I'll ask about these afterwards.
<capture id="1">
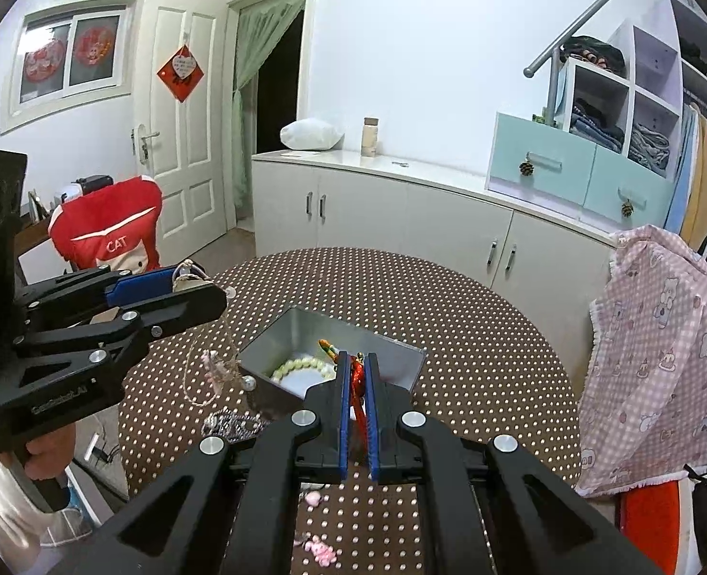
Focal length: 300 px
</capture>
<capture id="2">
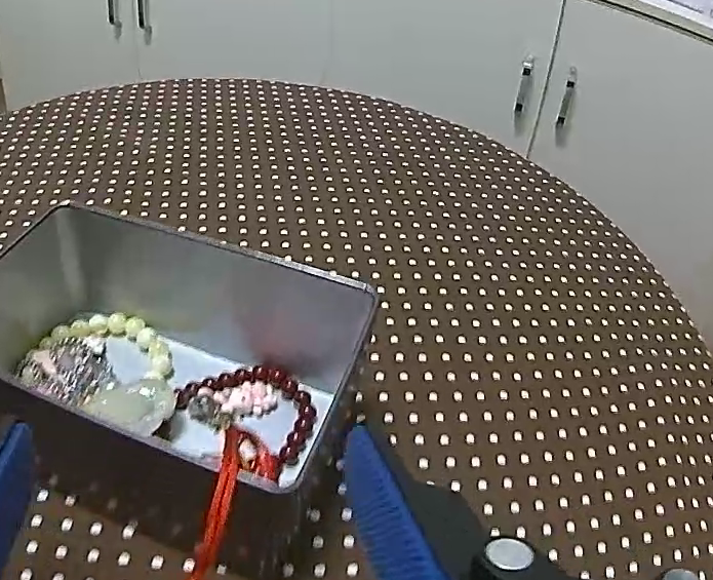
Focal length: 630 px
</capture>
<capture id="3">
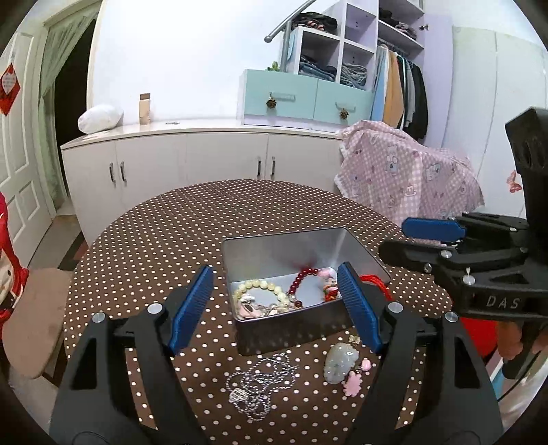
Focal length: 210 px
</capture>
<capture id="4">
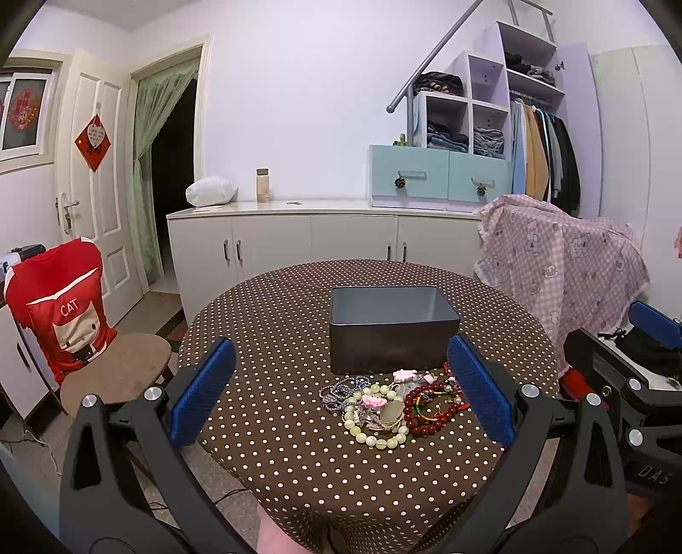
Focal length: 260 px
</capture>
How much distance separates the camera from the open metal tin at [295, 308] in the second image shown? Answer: 247 mm
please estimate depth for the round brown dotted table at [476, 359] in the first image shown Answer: 332 mm
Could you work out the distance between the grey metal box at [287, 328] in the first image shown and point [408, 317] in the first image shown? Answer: 177 mm
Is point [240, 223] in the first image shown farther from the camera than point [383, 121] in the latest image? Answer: yes
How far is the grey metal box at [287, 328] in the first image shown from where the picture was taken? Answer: 294 mm
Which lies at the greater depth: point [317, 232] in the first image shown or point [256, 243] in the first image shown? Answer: point [256, 243] in the first image shown
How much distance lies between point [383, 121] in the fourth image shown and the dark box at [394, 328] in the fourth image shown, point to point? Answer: 1438 mm
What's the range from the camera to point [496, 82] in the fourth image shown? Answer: 1017 mm
